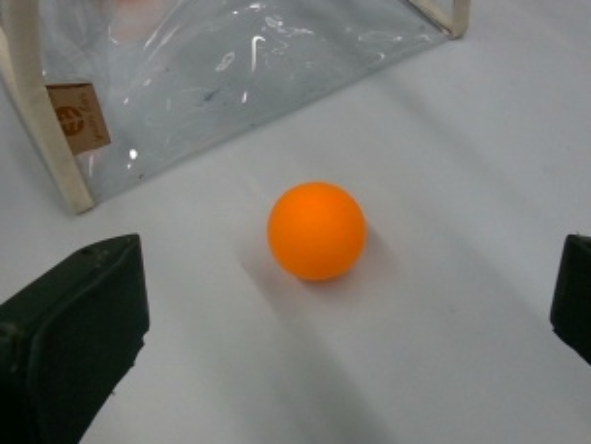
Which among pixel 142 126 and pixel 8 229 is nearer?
pixel 8 229

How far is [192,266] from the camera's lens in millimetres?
188

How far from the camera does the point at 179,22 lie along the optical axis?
0.913ft

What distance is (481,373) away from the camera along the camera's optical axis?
0.16 metres

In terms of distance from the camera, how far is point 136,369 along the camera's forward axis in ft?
0.55

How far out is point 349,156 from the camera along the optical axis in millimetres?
217

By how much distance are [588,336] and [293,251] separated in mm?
100

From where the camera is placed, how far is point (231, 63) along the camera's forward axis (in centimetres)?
25.7

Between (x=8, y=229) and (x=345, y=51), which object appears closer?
(x=8, y=229)

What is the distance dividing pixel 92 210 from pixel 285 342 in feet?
0.37

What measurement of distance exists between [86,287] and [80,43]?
10.09 inches

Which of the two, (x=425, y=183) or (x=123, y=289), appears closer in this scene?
(x=123, y=289)

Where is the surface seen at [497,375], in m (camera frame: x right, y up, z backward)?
(0.078, -0.059, -0.159)

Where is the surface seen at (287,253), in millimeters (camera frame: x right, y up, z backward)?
(-3, -12, -162)

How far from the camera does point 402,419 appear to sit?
6.01 inches

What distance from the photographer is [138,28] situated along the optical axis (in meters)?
0.28

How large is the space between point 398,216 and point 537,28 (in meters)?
0.18

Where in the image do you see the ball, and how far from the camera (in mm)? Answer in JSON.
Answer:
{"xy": [316, 229], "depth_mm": 155}
